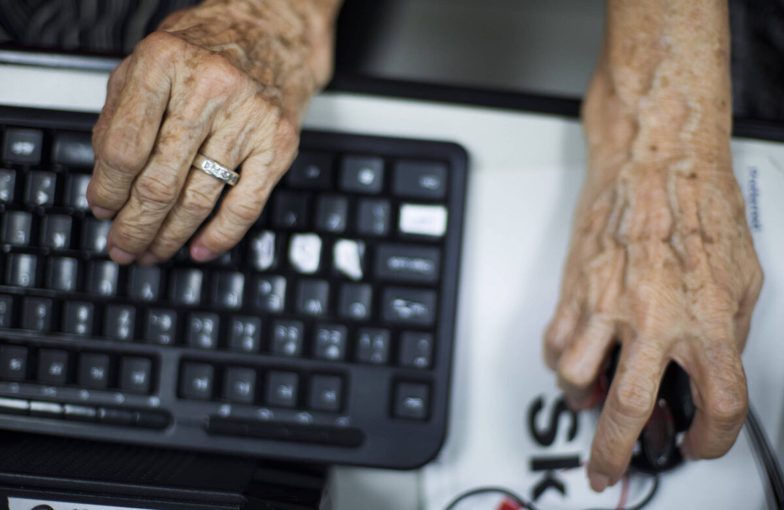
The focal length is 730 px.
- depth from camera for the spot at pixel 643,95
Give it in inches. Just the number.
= 13.0
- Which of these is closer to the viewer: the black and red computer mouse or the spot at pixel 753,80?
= black and red computer mouse
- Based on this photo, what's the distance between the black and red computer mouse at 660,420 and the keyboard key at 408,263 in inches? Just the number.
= 5.1
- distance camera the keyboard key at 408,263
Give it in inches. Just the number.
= 13.1
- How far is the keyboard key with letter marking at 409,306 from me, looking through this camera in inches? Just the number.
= 13.1
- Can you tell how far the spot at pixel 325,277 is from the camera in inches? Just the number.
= 13.1
